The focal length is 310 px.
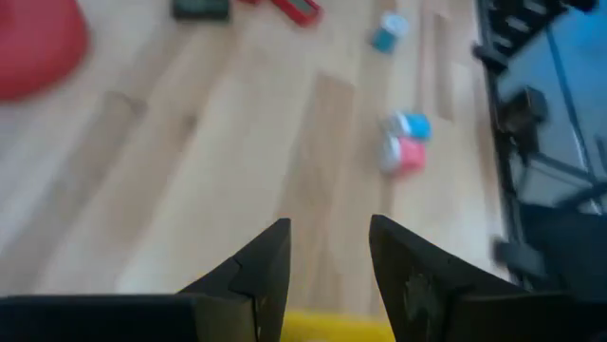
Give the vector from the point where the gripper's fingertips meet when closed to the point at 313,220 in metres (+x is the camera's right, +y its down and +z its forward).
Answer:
(-0.003, 0.021, 0.153)

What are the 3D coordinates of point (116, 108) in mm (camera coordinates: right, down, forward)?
(-160, -55, 257)

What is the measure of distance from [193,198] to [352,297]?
0.149 m

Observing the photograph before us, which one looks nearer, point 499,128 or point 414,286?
point 414,286

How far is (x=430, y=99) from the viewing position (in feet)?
1.228

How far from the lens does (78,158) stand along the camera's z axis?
0.231 m

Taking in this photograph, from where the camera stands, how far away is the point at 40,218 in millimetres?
207

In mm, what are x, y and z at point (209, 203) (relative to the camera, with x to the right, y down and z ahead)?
(-76, 24, 244)

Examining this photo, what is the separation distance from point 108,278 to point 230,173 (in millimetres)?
114

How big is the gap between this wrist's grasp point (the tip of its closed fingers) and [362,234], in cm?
16.8

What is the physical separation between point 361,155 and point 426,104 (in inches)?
4.97

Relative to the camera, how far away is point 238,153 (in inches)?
10.66

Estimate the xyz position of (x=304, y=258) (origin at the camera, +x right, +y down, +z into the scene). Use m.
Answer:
(0.000, 0.068, 0.246)

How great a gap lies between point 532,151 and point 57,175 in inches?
17.75

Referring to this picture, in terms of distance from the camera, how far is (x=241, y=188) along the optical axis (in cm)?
25.7

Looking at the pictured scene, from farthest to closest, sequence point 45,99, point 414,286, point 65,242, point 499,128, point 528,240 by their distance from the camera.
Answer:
point 499,128
point 528,240
point 45,99
point 65,242
point 414,286

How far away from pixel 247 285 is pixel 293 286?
0.185m

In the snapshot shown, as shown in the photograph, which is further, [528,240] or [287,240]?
[528,240]

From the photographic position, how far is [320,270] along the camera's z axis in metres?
0.245

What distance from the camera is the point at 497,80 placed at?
1.423 feet

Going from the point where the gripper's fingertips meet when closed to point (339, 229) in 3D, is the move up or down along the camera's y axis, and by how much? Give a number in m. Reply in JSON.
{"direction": "down", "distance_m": 0.029}

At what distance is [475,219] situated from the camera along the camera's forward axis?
0.311 m

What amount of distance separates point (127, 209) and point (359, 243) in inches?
7.31

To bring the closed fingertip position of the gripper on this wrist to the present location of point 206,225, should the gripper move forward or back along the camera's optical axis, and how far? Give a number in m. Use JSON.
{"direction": "forward", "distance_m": 0.127}

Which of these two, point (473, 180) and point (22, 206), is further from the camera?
point (473, 180)

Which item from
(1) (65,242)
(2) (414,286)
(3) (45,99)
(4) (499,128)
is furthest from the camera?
(4) (499,128)

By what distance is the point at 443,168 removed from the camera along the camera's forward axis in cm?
33.0
